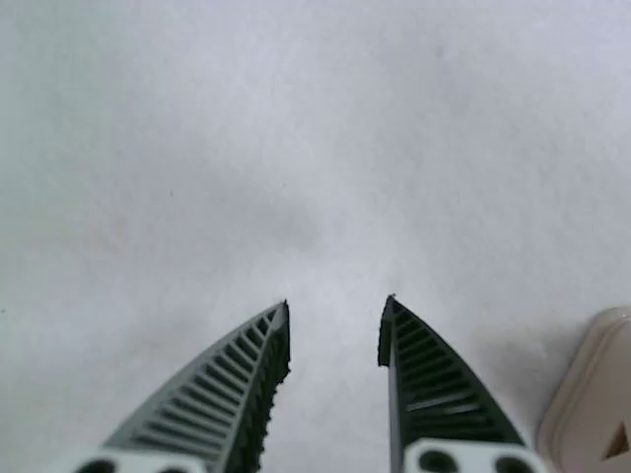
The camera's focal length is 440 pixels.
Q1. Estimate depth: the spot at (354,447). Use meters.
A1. Its depth is about 0.155 m.

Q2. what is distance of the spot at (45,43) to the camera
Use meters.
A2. The camera is 0.151 m from the spot at (45,43).

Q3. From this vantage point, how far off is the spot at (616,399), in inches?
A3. I'd say 5.5 in.

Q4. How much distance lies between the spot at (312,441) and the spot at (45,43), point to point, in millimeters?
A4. Roughly 163 mm.

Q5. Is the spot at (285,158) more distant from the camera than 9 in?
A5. nope

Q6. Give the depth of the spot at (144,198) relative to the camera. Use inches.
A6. About 6.0 in.

